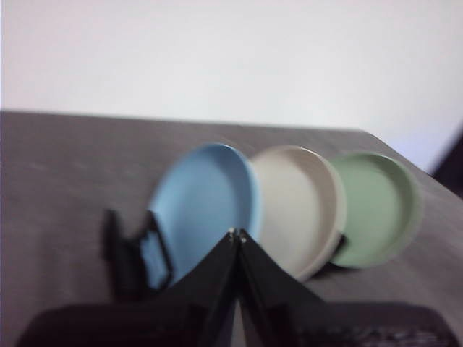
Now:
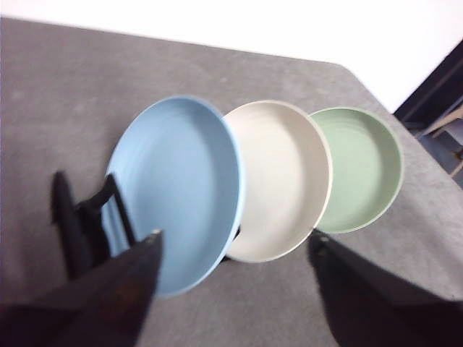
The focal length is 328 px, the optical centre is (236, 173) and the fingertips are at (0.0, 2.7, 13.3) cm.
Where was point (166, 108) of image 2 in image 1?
[196, 156]
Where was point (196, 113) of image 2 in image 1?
[220, 156]
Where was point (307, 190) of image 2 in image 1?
[323, 217]
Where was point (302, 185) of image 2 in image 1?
[319, 214]
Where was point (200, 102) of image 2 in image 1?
[223, 145]
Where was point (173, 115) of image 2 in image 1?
[202, 161]
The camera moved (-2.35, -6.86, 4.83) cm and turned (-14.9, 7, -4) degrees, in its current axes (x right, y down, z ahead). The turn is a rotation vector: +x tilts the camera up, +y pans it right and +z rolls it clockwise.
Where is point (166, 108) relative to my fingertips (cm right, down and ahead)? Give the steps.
Same point in image 1: (196, 156)
Lens distortion: small
Without the rotation = (196, 156) rotated by (14.9, -7, 4) degrees = (156, 61)
Shift in y = 61 − 108 = -47 px
Pixels from centre = 61 − 173 = -112 px
Depth = (focal length × move down − pixels from centre × move ahead) / shift = (328 × (-6.86) − (-112) × 4.83) / (-47) = (-2250.08 − (-540.96)) / (-47) = -1709.12 / (-47) = 36.4 cm
Right of the camera = (x − centre x) × depth / focal length = (166 − 236) × 36.4 / 328 = -7.8 cm
Down from the camera = (y − centre y) × depth / focal length = (108 − 173) × 36.4 / 328 = -7.2 cm
From the fingertips = (right, down, depth) − fingertips = (-7.8, -7.2, 36.4) − (0.0, 2.7, 13.3) = (-7.8, -9.9, 23.1) cm
Would the fingertips close on that exact spot? no
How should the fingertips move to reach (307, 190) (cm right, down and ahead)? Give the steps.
Same point in image 1: (323, 217)
Lens distortion: small
Without the rotation = (323, 217) rotated by (14.9, -7, 4) degrees = (281, 136)
Shift in y = 136 − 190 = -54 px
Pixels from centre = 136 − 173 = -37 px
Depth = (focal length × move down − pixels from centre × move ahead) / shift = (328 × (-6.86) − (-37) × 4.83) / (-54) = (-2250.08 − (-178.71)) / (-54) = -2071.37 / (-54) = 38.4 cm
Right of the camera = (x − centre x) × depth / focal length = (307 − 236) × 38.4 / 328 = 8.3 cm
Down from the camera = (y − centre y) × depth / focal length = (190 − 173) × 38.4 / 328 = 2.0 cm
From the fingertips = (right, down, depth) − fingertips = (8.3, 2.0, 38.4) − (0.0, 2.7, 13.3) = (8.3, -0.7, 25.1) cm
Would the fingertips close on that exact spot? no
